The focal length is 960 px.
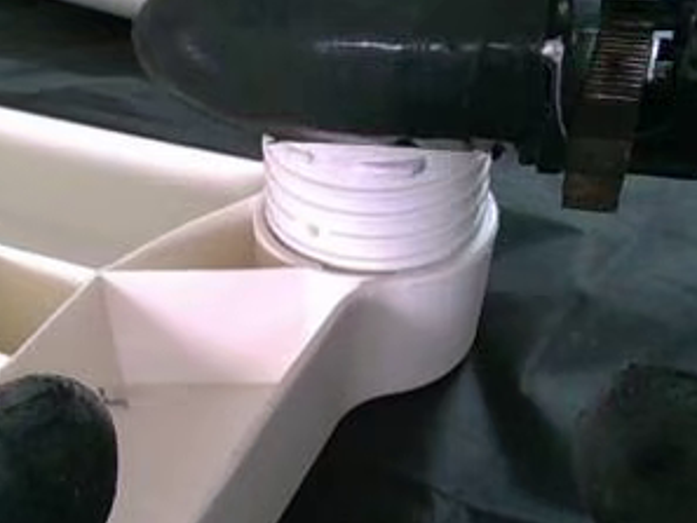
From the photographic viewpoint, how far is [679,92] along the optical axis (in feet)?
0.492

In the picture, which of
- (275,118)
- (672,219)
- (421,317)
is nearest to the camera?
(275,118)

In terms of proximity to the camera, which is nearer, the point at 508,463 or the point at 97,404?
the point at 97,404

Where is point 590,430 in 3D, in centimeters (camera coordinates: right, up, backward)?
(2.5, -1.8, -10.1)

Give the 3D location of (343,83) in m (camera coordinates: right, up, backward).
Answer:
(-0.001, 0.027, -0.149)

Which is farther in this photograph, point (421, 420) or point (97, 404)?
point (421, 420)

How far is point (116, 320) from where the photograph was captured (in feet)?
0.662

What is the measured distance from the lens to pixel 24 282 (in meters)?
0.208

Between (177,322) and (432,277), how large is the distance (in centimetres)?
5.7

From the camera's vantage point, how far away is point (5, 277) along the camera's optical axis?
0.687 feet

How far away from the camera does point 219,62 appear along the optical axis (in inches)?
6.17

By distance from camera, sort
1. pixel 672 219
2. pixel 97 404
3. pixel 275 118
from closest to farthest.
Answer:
1. pixel 97 404
2. pixel 275 118
3. pixel 672 219

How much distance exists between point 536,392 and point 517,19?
106 mm

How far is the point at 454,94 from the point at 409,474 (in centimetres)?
8.9

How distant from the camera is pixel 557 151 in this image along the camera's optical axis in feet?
0.506

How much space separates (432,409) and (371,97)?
3.61 inches

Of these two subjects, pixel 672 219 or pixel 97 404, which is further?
pixel 672 219

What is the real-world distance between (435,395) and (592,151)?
3.46 inches

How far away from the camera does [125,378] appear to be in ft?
0.686

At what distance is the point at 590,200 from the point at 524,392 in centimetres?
7.2

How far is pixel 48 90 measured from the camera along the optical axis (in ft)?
1.136

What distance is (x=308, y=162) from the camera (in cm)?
19.2

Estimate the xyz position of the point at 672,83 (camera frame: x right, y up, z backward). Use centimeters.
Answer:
(4.8, 2.6, -14.9)
